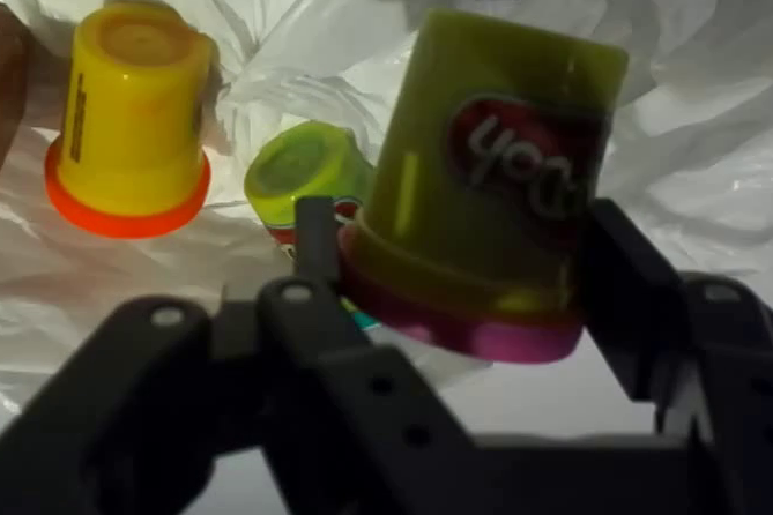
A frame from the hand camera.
- With pixel columns counted from the left edge, is the yellow cup at (136, 118)'s column minus the centre column positive or negative?
- negative
- If the camera's view of one object were obstructed by the other after lining them up, which would be doing the obstructing, the yellow-green jar or the green cup at (304, 169)?
- the yellow-green jar
- Which fits the blank to make this false, farther from or closer to: 'the green cup at (304, 169) is ___ the camera than the yellow-green jar'?
- closer to
- If I exchange the positions of the yellow-green jar and the green cup at (304, 169), which way does the green cup at (304, 169) travel in this photo, left or right?
- right
- For someone standing across from the camera and looking straight back at it, is the yellow-green jar to the right or left of the yellow cup at (136, 118)?
- left
